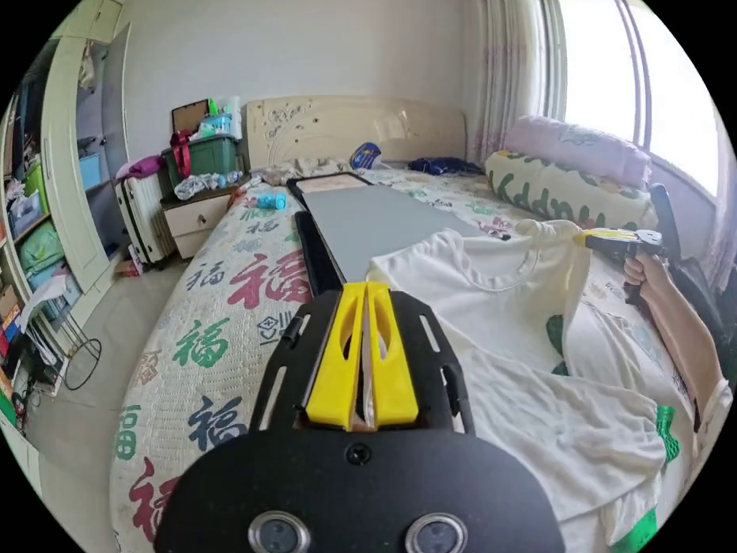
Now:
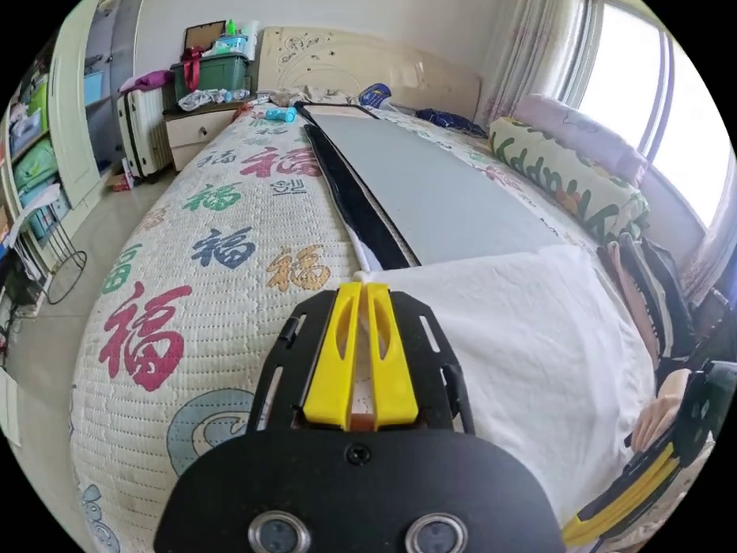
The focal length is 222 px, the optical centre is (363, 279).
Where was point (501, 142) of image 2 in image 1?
[500, 180]
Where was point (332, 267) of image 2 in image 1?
hidden
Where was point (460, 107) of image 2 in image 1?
[451, 149]
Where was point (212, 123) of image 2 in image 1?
[209, 210]
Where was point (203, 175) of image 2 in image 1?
[191, 303]
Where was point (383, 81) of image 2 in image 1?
[371, 139]
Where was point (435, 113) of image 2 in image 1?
[427, 162]
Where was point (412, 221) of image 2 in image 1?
hidden
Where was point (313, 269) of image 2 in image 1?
hidden
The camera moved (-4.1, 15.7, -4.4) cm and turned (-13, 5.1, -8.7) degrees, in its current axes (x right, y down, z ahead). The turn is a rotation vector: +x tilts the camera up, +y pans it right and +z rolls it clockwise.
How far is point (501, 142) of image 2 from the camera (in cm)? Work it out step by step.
In image 1: (500, 180)
Lens distortion: too large to triangulate
Depth ≈ 114.8 cm
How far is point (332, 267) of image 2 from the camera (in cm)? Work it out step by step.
In image 1: hidden, so can't triangulate
Depth ≈ 27.8 cm
